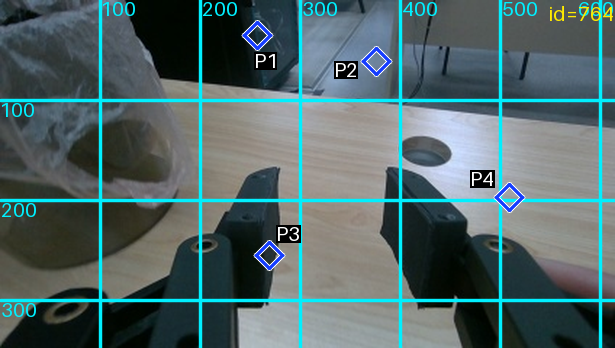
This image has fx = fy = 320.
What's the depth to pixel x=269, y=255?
3.2 inches
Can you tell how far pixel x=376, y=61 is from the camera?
80.0 inches
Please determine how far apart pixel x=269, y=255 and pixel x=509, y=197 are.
10.1 inches
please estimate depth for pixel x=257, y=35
58.0 inches
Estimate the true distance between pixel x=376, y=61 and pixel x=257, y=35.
34.8 inches
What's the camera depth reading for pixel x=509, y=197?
10.3 inches
